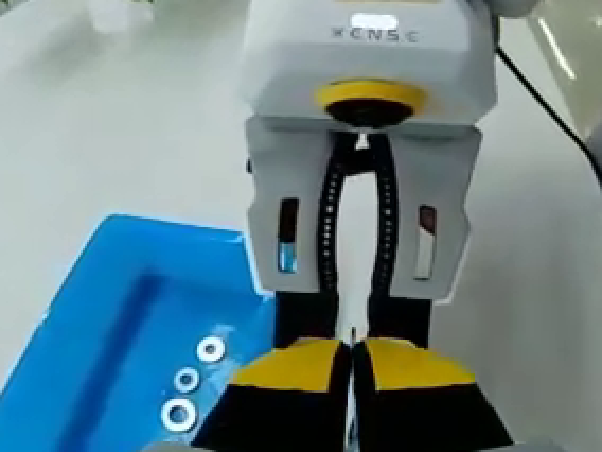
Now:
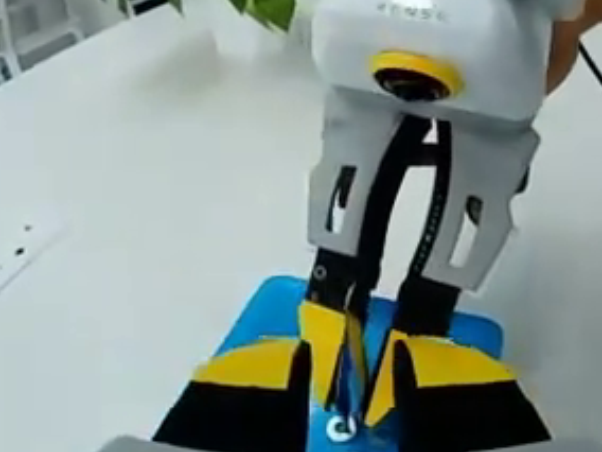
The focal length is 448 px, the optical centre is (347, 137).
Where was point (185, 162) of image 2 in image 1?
[61, 135]
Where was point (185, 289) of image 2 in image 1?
[59, 245]
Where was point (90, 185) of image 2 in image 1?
out of view
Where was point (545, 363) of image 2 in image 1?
[364, 286]
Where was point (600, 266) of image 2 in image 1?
hidden
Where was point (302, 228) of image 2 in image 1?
[154, 181]
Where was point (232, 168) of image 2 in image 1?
[100, 135]
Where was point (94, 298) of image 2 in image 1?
out of view
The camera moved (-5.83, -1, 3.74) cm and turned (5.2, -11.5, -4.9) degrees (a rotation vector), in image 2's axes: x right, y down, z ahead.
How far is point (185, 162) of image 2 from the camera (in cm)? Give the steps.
Same point in image 1: (61, 135)
Lens distortion: too large to triangulate
Depth ≈ 42.7 cm
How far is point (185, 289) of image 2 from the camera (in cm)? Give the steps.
Same point in image 1: (59, 245)
Lens distortion: too large to triangulate
Depth ≈ 28.2 cm
